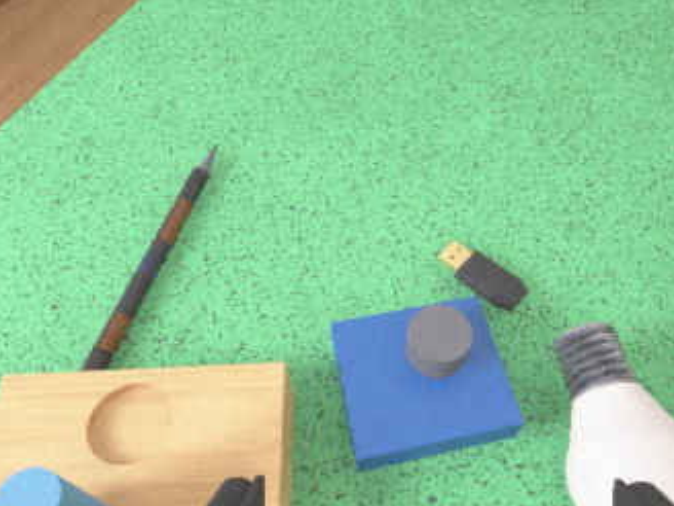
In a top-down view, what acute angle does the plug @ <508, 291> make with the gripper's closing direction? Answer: 40°
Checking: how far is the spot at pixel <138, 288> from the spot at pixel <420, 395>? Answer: 13 cm
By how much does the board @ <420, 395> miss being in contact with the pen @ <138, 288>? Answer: 9 cm
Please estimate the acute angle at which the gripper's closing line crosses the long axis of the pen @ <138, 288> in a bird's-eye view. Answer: 78°
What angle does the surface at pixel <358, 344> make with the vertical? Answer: 90°
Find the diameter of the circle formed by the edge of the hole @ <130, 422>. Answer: 3 cm
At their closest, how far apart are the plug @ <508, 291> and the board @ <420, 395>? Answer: 1 cm
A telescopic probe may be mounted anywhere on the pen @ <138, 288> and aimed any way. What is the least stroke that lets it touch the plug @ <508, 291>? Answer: 13 cm
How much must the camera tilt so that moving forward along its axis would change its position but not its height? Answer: 54°
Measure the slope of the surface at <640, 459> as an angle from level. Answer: 19°
